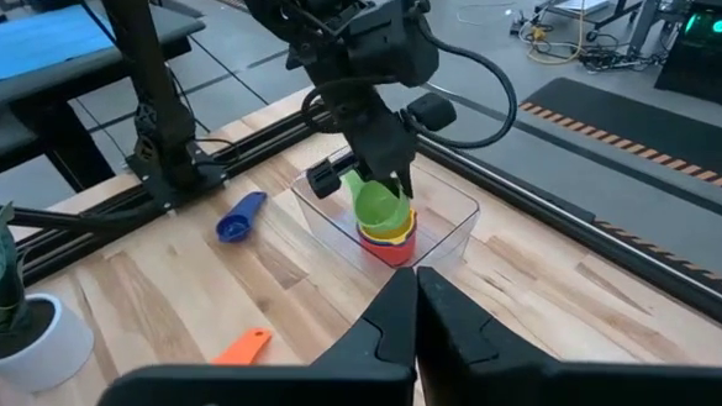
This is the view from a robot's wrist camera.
How much further along its pointing direction must the tool tip go to reach the level of the green cup near column 379, row 207? In centimeters, please. About 38.6 cm.
